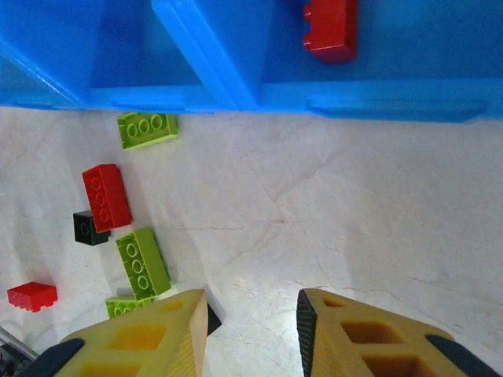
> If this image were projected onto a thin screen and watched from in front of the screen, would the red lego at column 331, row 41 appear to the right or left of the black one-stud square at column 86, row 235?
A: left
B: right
B: right
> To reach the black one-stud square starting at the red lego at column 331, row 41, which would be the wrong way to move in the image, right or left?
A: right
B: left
A: right
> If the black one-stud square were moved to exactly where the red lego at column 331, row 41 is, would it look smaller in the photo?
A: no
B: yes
A: no
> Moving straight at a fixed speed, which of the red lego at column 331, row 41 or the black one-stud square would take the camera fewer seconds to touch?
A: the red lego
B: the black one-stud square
A: the red lego
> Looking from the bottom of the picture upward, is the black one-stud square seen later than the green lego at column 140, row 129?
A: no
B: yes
A: no
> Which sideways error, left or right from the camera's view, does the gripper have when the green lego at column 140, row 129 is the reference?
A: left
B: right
B: right
